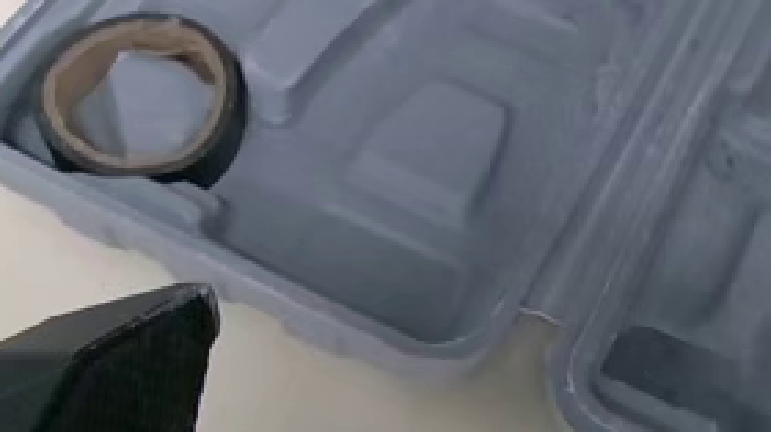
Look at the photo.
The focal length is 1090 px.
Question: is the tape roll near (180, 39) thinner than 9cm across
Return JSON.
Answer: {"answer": true}

